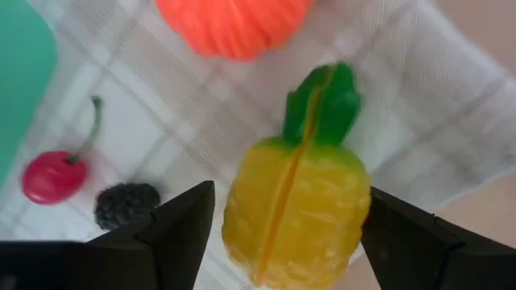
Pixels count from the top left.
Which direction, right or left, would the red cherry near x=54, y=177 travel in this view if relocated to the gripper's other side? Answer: right
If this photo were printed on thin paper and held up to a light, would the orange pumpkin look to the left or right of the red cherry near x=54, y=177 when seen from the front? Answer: right
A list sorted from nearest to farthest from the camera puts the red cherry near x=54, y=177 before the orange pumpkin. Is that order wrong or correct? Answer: wrong
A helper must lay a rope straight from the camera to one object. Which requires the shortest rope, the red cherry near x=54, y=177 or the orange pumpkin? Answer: the orange pumpkin
